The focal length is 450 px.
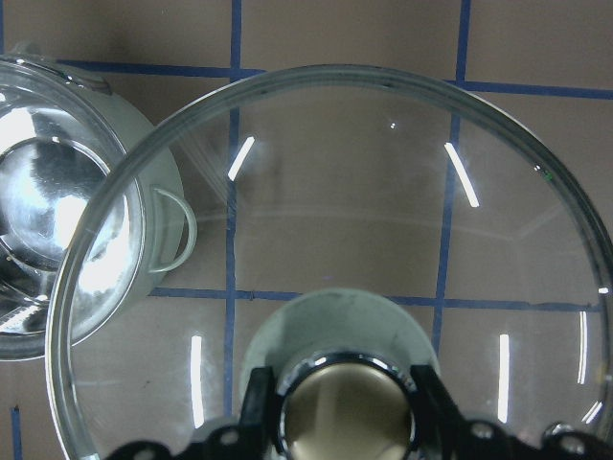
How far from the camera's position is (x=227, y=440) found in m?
0.108

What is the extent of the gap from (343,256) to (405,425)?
365 millimetres

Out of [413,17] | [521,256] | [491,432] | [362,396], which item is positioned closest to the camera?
[491,432]

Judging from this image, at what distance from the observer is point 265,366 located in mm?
154

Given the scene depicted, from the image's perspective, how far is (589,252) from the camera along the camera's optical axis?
0.631 ft

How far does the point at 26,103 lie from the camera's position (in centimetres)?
39.5

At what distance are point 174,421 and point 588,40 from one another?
0.621 meters

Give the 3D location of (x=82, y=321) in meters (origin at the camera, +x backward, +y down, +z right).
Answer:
(-0.366, 0.075, -0.186)

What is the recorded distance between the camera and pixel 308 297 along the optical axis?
0.159 meters

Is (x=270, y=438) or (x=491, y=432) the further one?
(x=270, y=438)

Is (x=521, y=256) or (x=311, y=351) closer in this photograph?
(x=311, y=351)

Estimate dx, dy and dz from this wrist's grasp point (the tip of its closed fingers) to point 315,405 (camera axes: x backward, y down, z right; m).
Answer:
(0.027, -0.005, -0.010)

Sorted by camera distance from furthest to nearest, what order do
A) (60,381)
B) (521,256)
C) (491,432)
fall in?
(521,256), (60,381), (491,432)

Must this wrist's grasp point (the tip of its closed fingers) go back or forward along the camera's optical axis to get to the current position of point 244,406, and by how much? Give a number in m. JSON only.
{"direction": "back", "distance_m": 0.032}

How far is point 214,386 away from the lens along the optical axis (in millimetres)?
516

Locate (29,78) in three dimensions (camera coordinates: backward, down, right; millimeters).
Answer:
(-337, -116, -212)

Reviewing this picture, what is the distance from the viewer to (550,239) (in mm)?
492

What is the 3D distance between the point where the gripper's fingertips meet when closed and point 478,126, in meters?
0.123

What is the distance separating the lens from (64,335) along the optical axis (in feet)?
0.625

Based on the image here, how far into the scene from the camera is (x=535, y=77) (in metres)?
0.470

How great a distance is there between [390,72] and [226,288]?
363 mm

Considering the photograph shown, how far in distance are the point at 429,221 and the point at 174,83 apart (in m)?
0.309

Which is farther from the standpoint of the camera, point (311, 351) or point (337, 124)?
point (337, 124)

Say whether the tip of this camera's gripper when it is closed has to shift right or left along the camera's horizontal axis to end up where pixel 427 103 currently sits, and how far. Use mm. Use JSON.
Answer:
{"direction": "right", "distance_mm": 40}

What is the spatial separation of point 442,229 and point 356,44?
0.713 feet

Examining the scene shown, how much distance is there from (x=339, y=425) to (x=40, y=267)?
1.389ft

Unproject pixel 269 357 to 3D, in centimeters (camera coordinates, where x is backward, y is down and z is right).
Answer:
(-15.5, 4.4, -1.4)
